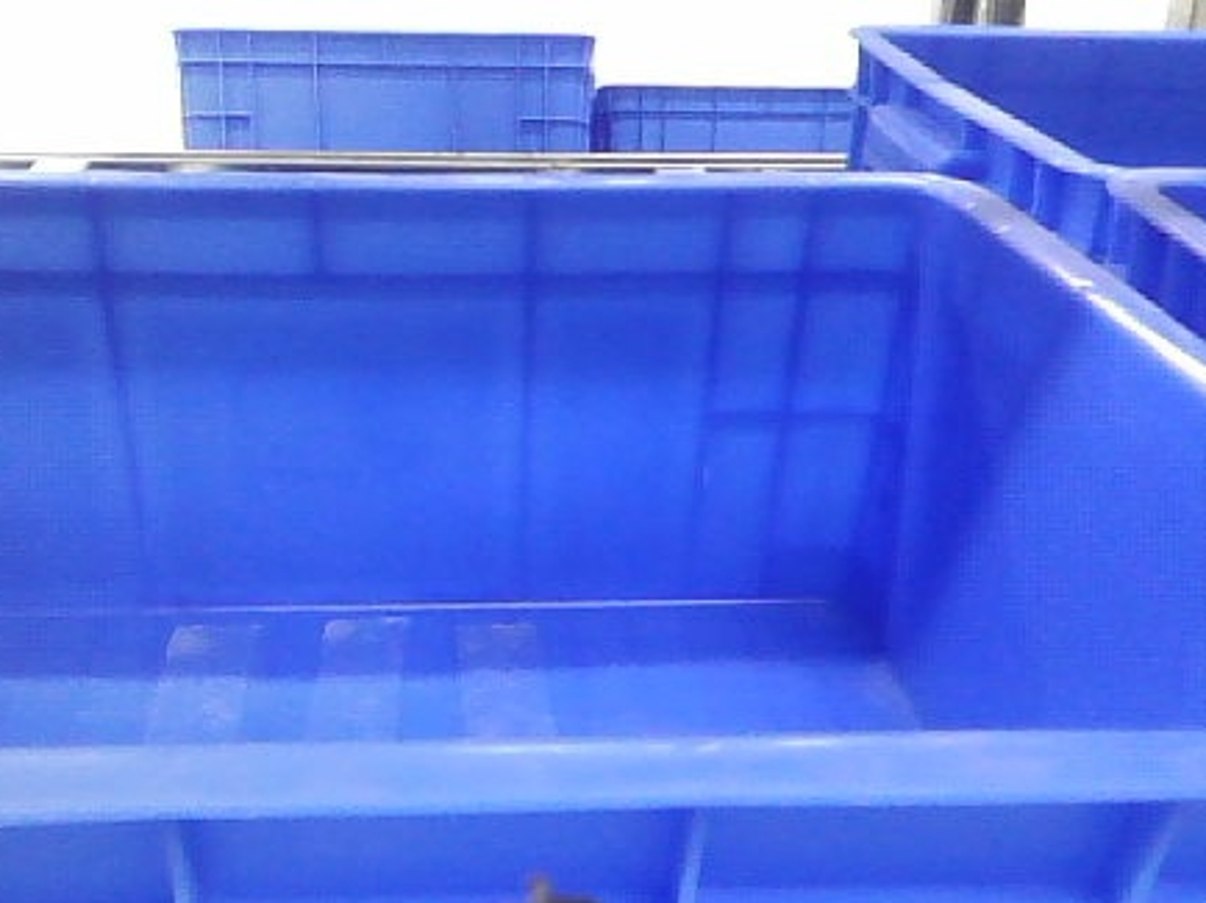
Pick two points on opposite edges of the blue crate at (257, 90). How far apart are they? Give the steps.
Actual size: about 41.9 cm
Edges: (184, 89), (589, 93)
Apparent size = sqrt((589 - 184)^2 + (93 - 89)^2) = 405 px
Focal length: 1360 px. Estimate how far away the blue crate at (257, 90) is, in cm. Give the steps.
Depth = focal length * actual size / apparent size = 1360 * 41.9 / 405 = 140.7 cm
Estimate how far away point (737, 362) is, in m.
0.476
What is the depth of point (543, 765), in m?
0.180
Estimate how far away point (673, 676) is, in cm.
48.6
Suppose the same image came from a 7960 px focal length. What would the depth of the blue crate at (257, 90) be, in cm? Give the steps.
Depth = focal length * actual size / apparent size = 7960 * 41.9 / 405 = 823.5 cm
